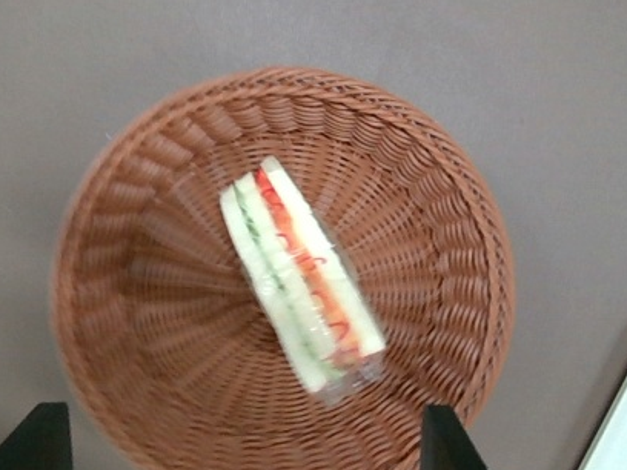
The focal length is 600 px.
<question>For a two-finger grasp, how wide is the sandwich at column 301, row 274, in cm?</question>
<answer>approx. 5.1 cm</answer>
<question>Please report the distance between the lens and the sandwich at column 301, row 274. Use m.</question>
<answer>approx. 0.330 m</answer>
